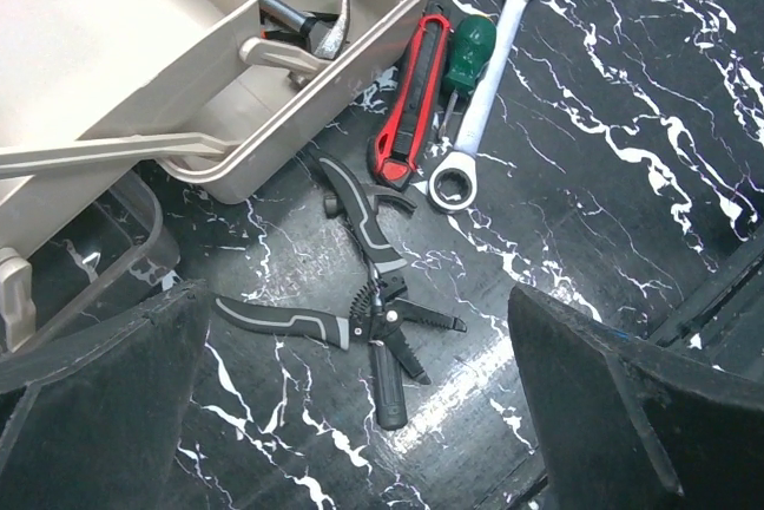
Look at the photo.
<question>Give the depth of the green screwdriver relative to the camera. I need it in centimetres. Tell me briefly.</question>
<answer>37.7 centimeters or so.</answer>
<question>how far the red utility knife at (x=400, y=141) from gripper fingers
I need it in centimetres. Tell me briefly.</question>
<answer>roughly 23.4 centimeters</answer>
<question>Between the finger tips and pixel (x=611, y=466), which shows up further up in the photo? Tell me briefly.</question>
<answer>In the photo, the finger tips appear further up.</answer>
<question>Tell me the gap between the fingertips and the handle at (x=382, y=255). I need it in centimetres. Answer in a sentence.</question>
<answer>The fingertips are 19.2 centimeters from the handle at (x=382, y=255).</answer>
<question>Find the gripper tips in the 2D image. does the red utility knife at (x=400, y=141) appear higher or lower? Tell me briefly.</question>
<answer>In the 2D image, the red utility knife at (x=400, y=141) appears higher than the gripper tips.</answer>
